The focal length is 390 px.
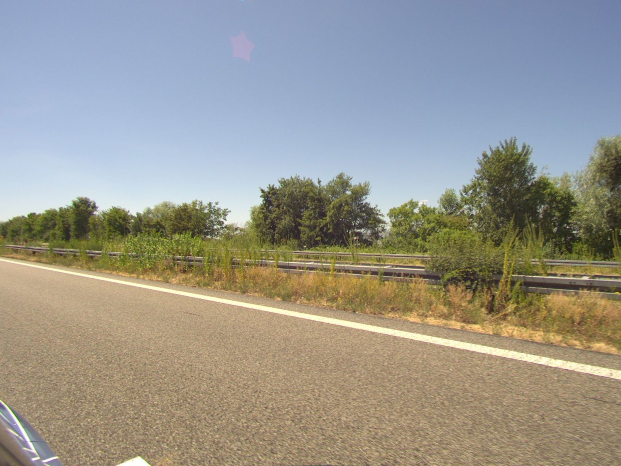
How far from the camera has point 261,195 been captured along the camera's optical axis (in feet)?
154

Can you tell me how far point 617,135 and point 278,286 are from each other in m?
27.8

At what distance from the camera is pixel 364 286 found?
333 inches

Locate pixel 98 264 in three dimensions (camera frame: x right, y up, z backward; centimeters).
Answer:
(-1011, -146, -1890)

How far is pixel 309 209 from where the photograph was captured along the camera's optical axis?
4231 cm

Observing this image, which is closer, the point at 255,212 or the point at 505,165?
the point at 505,165

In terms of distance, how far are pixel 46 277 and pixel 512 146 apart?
27215 millimetres

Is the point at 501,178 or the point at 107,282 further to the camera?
the point at 501,178

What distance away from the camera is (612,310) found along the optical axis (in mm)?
5465

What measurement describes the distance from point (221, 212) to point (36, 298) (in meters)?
52.4

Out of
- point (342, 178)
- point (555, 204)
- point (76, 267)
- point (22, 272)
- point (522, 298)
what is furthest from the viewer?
point (342, 178)

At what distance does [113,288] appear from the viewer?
37.9 feet

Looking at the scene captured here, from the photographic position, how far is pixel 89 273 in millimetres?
16578

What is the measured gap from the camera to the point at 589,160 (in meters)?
25.8

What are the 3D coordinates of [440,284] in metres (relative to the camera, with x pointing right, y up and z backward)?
(2.61, -1.00, -7.66)

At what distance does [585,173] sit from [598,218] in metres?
5.76

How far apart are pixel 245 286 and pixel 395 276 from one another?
5.01 m

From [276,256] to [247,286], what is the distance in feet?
4.02

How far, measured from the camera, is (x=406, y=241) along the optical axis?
34.8 metres

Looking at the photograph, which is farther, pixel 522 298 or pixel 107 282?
pixel 107 282

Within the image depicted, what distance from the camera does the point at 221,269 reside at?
12.3 metres

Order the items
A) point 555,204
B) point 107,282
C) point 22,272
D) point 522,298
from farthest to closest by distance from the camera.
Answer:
point 555,204, point 22,272, point 107,282, point 522,298

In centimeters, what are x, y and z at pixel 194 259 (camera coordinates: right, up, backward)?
(-418, -94, -1417)
